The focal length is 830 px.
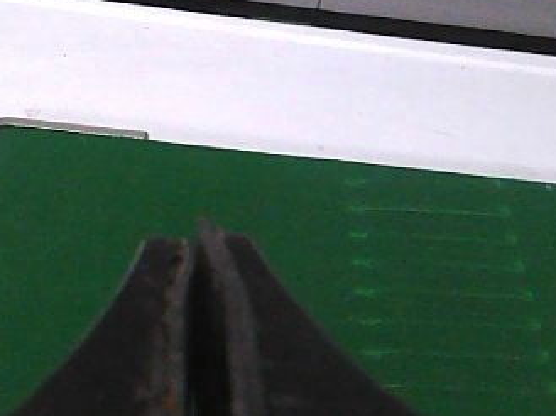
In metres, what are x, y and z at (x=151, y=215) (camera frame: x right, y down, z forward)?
(-0.058, 0.004, 0.382)

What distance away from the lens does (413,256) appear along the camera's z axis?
0.395m

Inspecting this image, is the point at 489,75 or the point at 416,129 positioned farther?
the point at 489,75

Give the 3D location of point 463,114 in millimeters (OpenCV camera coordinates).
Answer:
(122, -63, 560)

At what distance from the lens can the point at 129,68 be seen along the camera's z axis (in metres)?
0.534

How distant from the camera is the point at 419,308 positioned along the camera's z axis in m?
0.379

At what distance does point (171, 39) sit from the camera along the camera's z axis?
0.558 m

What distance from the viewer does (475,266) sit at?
1.305 ft

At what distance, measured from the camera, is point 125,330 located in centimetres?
8.8

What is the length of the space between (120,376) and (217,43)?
1.652 feet

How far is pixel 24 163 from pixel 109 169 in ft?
0.132

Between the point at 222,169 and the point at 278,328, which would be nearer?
the point at 278,328

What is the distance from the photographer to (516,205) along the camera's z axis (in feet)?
1.392

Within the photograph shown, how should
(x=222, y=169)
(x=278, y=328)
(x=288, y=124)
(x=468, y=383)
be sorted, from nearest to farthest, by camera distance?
(x=278, y=328), (x=468, y=383), (x=222, y=169), (x=288, y=124)

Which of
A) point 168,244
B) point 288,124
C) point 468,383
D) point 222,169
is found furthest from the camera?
point 288,124

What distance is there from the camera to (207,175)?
15.83 inches

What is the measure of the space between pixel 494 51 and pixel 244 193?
28.8 cm

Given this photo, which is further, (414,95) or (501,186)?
(414,95)

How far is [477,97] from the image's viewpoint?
22.57 inches

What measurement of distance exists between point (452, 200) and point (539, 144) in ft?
0.533

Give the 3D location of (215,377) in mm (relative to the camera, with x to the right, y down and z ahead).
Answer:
(-8, 20, 104)

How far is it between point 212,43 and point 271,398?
50.7cm

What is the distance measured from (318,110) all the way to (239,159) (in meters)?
0.143
